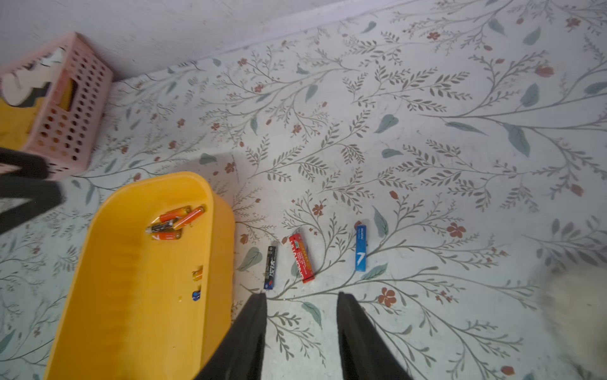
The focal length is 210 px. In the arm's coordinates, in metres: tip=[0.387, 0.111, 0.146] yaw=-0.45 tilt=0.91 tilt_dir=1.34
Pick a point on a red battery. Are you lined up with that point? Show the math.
Red battery: at (302, 260)
Spot straight below the gripper: (337, 295)
Error right in the picture: about -0.033 m
Error up in the picture: about 0.032 m
Picture right, in the arm's axes = (cos(yaw), sin(yaw)) = (cos(-0.45), sin(-0.45)) = (0.900, -0.435)
Picture up, in the arm's axes = (-sin(yaw), cos(yaw)) = (0.435, 0.900)
Move = error right * picture right + error up * picture up = -0.033 * (0.900, -0.435) + 0.032 * (0.435, 0.900) = (-0.016, 0.043) m
Goal = tip + move = (0.387, 0.111) + (-0.016, 0.043) = (0.371, 0.154) m
Length of the move = sqrt((-0.016)^2 + 0.043^2) = 0.046 m
Lined up (within 0.02 m)? 0.046 >= 0.02, so no
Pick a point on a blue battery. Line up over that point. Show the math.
Blue battery: at (361, 230)
Spot straight below the gripper: (337, 295)
Error right in the picture: about 0.029 m
Error up in the picture: about 0.059 m
Picture right, in the arm's axes = (cos(yaw), sin(yaw)) = (cos(-0.45), sin(-0.45)) = (0.900, -0.435)
Picture up, in the arm's axes = (-sin(yaw), cos(yaw)) = (0.435, 0.900)
Move = error right * picture right + error up * picture up = 0.029 * (0.900, -0.435) + 0.059 * (0.435, 0.900) = (0.052, 0.040) m
Goal = tip + move = (0.387, 0.111) + (0.052, 0.040) = (0.439, 0.151) m
Length of the move = sqrt(0.052^2 + 0.040^2) = 0.066 m
Lined up before the move (within 0.02 m)? 0.066 >= 0.02, so no
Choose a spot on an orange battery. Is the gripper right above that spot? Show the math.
Orange battery: at (182, 211)
Spot straight below the gripper: (337, 295)
Error right in the picture: about -0.200 m
Error up in the picture: about 0.093 m
Picture right, in the arm's axes = (cos(yaw), sin(yaw)) = (cos(-0.45), sin(-0.45)) = (0.900, -0.435)
Picture up, in the arm's axes = (-sin(yaw), cos(yaw)) = (0.435, 0.900)
Move = error right * picture right + error up * picture up = -0.200 * (0.900, -0.435) + 0.093 * (0.435, 0.900) = (-0.140, 0.171) m
Goal = tip + move = (0.387, 0.111) + (-0.140, 0.171) = (0.247, 0.282) m
Length of the move = sqrt((-0.140)^2 + 0.171^2) = 0.221 m
Lined up (within 0.02 m)? 0.221 >= 0.02, so no
